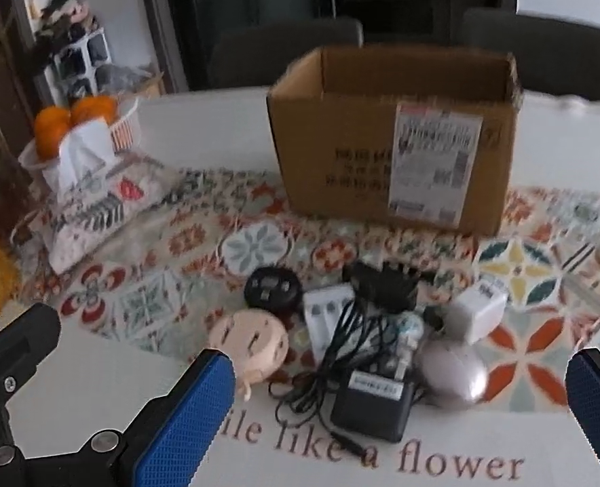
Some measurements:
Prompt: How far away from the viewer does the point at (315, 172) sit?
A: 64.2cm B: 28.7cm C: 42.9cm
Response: C

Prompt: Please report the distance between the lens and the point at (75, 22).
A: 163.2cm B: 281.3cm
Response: A

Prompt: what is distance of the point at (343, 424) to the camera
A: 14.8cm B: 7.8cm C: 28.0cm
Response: C

